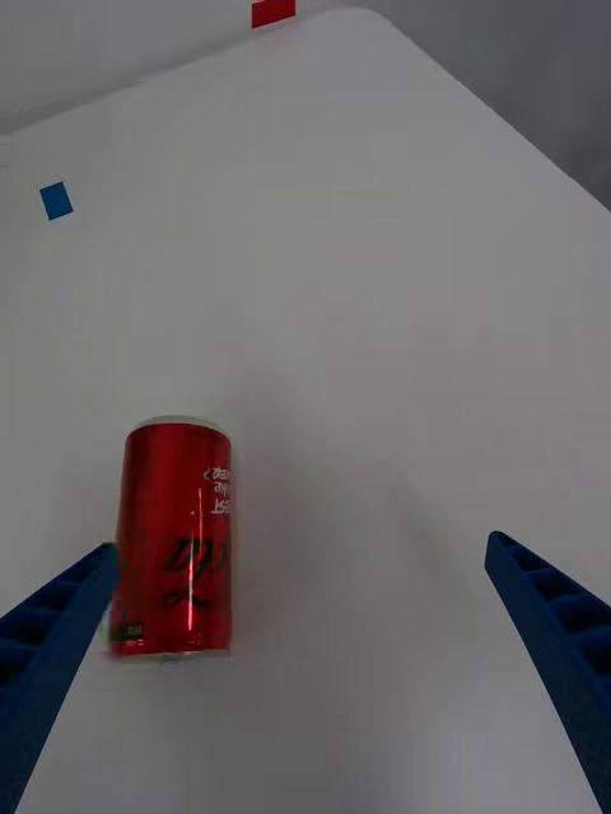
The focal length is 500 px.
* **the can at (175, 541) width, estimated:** 5.0 centimetres.
